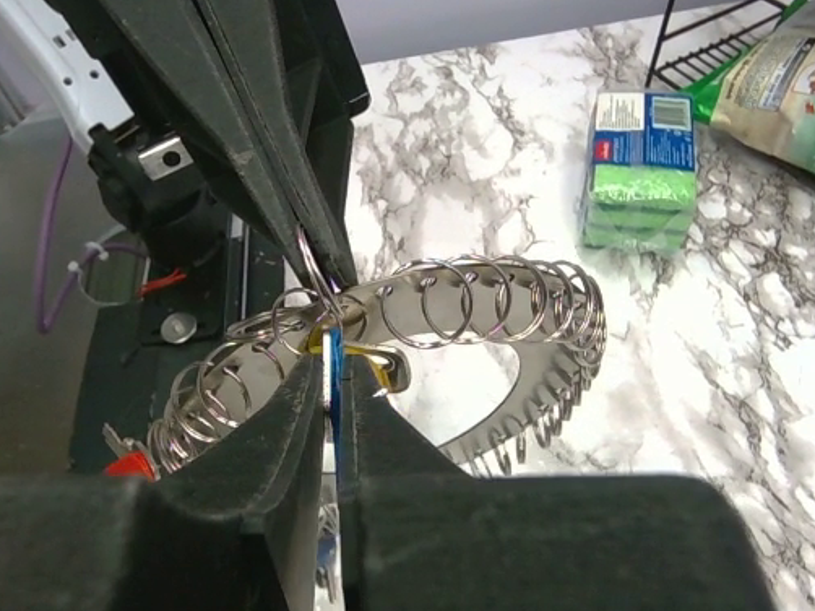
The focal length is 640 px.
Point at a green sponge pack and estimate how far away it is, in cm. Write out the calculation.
Pixel: (638, 195)
Opposite edges: (588, 167), (695, 175)
Size in the image = √((695 − 588)² + (175 − 167)²) = 107 px
Actual size ≈ 7.5 cm
Distance from the camera = focal length × actual size / size in the image = 640 × 7.5 / 107 = 44.9 cm
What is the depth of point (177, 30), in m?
0.152
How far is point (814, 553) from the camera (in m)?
0.357
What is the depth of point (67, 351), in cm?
52.5
